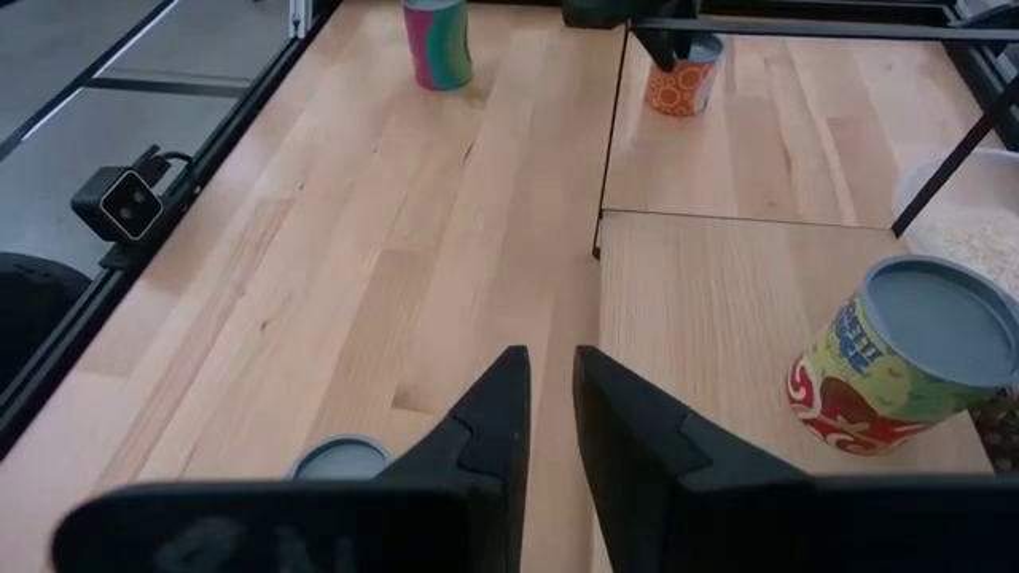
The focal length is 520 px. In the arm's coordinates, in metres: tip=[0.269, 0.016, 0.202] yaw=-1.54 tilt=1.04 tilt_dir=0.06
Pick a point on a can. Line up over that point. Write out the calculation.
Can: pixel (911, 357)
Spot straight below the gripper: (544, 558)
Offset right in the picture ≈ 0.148 m
Offset up in the picture ≈ 0.052 m
Picture right, in the arm's axes = (cos(yaw), sin(yaw)) = (cos(-1.54), sin(-1.54)) = (0.031, -1.000)
Picture up, in the arm's axes = (-sin(yaw), cos(yaw)) = (1.000, 0.031)
Move = offset right × picture right + offset up × picture up = 0.148 × (0.031, -1.000) + 0.052 × (1.000, 0.031) = (0.057, -0.146) m
New position = tip + move = (0.269, 0.016) + (0.057, -0.146) = (0.326, -0.130) m
Length of the move = √(0.057² + (-0.146)²) = 0.157 m
Lined up before moving (within 0.02 m)? 0.157 ≥ 0.02, so no
